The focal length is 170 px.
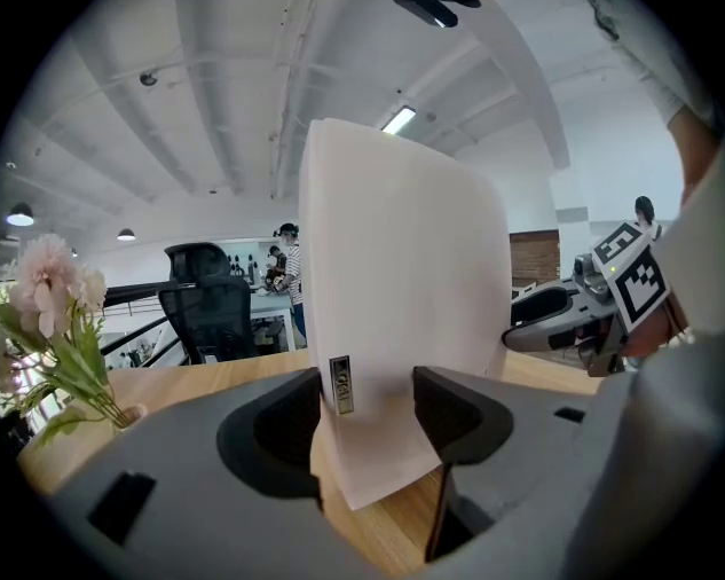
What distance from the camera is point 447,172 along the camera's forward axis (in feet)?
0.444

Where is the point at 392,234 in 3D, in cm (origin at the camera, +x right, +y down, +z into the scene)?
(2.1, -3.9, 11.8)

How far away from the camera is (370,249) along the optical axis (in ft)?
0.370

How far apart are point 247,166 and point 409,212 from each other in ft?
16.359

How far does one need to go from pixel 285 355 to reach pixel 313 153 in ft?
1.729

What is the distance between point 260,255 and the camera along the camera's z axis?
536.4cm

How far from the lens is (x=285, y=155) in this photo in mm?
2799

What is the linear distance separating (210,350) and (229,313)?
0.759 feet

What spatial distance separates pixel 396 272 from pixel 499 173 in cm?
334.0

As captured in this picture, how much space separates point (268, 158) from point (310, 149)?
14.916ft

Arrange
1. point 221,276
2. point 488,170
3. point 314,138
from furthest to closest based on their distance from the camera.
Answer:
point 488,170 → point 221,276 → point 314,138

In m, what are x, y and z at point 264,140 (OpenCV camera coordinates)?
(-1.908, -2.859, 2.401)

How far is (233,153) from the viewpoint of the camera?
8.253 feet

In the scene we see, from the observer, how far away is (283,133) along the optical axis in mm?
2213

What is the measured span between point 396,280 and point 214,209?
21.914 feet

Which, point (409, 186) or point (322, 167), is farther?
point (409, 186)

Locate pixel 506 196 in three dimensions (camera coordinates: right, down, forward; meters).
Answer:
(2.214, -1.422, 1.972)

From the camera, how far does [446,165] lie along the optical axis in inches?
5.30

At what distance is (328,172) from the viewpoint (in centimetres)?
10.0

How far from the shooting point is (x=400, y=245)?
12.0 centimetres

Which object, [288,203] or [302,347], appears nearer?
[302,347]

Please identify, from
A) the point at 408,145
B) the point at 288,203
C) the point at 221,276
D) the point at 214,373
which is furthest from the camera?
the point at 288,203

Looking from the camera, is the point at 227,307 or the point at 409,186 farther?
the point at 227,307
